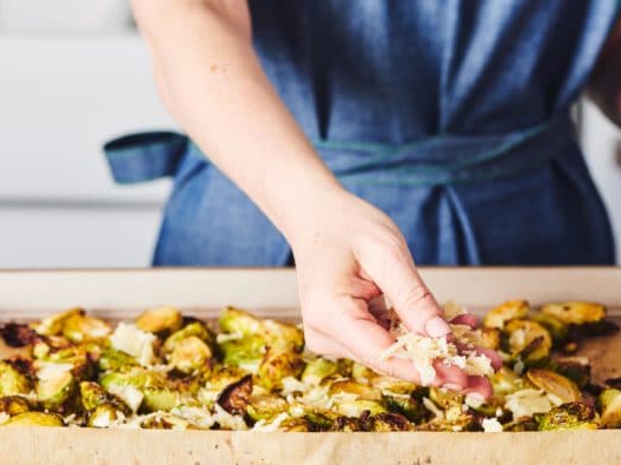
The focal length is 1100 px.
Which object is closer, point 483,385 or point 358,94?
point 483,385

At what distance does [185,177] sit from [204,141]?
1.59 feet

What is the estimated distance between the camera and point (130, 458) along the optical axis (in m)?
0.95

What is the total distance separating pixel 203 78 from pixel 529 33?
570 mm

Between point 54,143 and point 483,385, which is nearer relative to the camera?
point 483,385

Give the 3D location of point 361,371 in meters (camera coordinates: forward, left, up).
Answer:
(1.18, -0.05, -0.15)

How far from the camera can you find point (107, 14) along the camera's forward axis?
114 inches

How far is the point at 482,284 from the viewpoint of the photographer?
1.35 m

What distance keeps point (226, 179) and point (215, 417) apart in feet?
1.67

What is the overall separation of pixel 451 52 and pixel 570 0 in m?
0.20

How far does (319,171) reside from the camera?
102 centimetres

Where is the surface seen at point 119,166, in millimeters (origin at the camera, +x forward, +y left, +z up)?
(1636, 286, 99)

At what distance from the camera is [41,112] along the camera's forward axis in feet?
8.50

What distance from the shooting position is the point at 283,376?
46.1 inches

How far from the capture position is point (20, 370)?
1.19 metres

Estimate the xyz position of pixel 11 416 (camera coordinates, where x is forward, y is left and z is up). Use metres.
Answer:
(1.08, 0.30, -0.18)

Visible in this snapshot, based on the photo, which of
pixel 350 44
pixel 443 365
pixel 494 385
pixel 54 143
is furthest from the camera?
pixel 54 143

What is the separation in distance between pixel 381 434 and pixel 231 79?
39 centimetres

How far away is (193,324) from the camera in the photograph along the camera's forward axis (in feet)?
4.10

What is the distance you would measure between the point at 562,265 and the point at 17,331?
738mm

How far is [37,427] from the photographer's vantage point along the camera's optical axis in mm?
964

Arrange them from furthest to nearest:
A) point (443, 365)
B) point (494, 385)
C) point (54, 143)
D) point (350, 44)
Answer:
point (54, 143)
point (350, 44)
point (494, 385)
point (443, 365)

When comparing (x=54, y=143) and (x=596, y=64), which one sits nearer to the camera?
(x=596, y=64)
